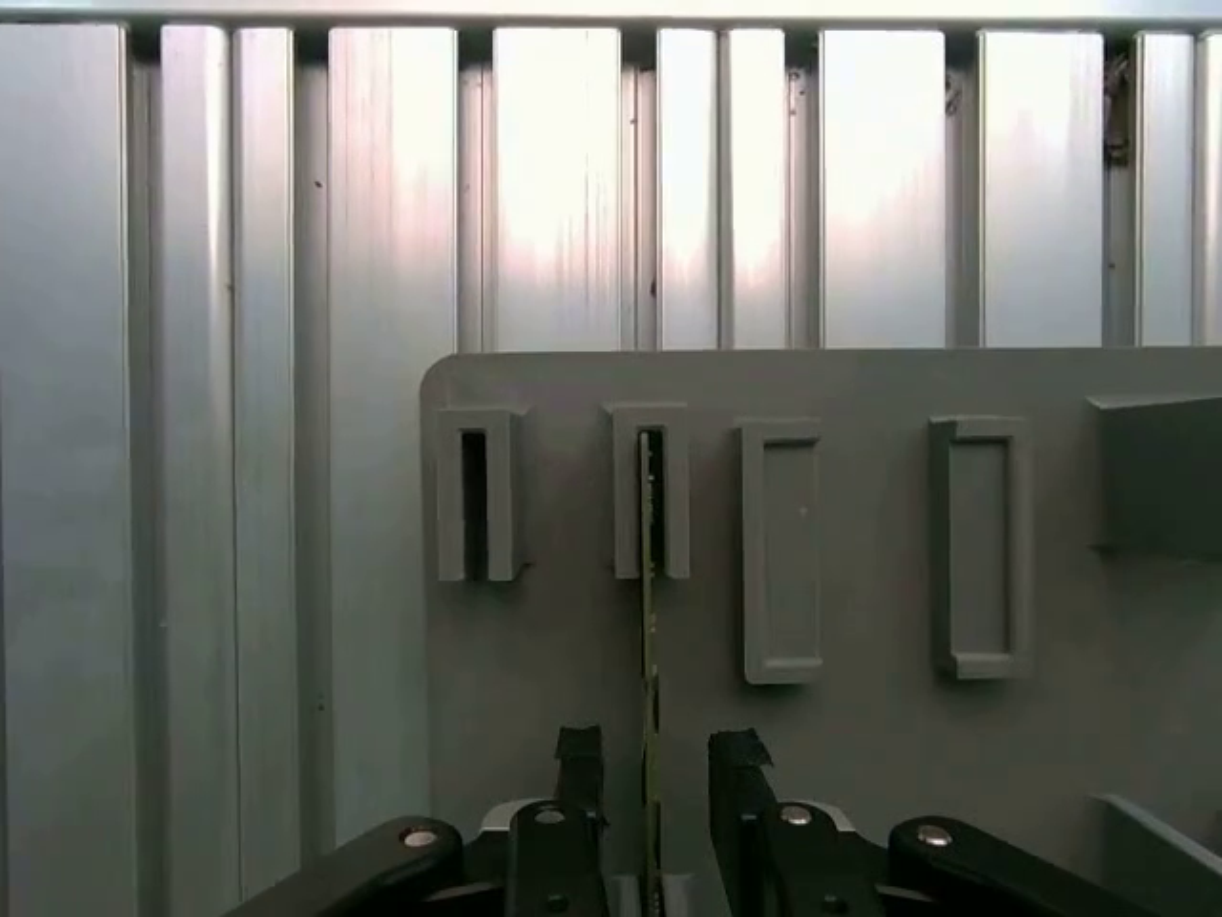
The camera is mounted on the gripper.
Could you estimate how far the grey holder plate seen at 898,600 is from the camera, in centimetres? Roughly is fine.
about 18 cm

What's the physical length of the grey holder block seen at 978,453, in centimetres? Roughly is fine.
about 6 cm

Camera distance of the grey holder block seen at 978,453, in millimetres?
about 169 mm

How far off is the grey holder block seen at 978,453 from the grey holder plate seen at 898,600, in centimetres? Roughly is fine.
about 4 cm

